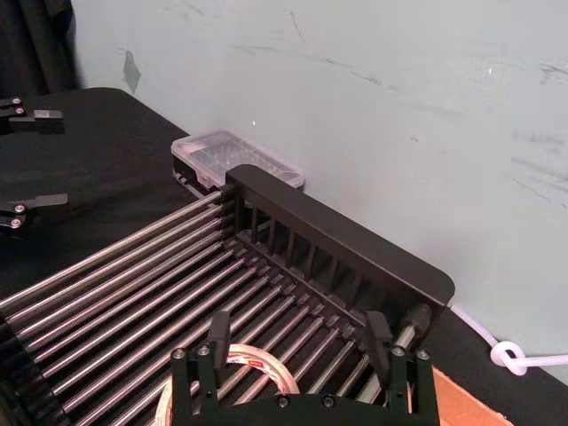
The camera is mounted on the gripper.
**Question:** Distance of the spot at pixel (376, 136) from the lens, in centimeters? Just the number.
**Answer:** 32.6

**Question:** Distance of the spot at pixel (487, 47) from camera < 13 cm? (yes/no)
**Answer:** no

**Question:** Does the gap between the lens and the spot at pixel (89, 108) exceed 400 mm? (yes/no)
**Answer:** yes

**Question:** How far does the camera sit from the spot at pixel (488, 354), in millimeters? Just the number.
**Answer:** 300

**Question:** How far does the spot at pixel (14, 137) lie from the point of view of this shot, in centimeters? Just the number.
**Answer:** 52.2

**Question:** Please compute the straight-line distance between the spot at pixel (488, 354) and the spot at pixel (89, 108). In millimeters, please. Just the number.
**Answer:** 698

